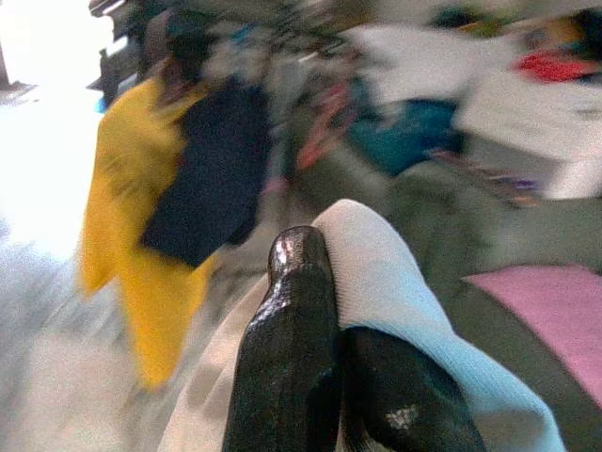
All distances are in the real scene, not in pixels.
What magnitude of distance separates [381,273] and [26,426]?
1.039 meters

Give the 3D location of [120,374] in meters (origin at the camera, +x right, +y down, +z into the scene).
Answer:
(-0.441, 0.358, 0.912)

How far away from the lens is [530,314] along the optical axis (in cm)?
77.6

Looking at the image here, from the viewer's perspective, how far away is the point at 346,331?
0.065 m

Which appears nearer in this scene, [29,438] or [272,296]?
[272,296]

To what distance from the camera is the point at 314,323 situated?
61 millimetres

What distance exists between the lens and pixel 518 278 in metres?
0.854

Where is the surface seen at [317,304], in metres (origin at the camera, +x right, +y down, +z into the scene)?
(0.002, 0.013, 0.065)

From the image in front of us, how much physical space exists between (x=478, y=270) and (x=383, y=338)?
0.930 meters

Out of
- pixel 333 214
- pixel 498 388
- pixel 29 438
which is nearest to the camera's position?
pixel 498 388

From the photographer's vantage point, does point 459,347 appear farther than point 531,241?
No

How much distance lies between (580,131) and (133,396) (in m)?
1.205

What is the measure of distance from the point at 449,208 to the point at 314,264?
994mm

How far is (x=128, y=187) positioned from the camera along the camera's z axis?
0.580 meters

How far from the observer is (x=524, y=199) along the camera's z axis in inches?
36.86

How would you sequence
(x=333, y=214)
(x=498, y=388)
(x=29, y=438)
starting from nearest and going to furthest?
(x=498, y=388) < (x=333, y=214) < (x=29, y=438)

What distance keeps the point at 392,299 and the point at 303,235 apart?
2.8 cm

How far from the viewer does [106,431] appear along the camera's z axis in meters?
0.819

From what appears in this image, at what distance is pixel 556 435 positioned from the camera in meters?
0.061

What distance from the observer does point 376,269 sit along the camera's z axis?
7.5 centimetres

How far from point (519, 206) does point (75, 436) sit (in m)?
1.118

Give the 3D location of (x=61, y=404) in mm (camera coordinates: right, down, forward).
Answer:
(-540, 398, 843)

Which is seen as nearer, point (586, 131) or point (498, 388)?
point (498, 388)
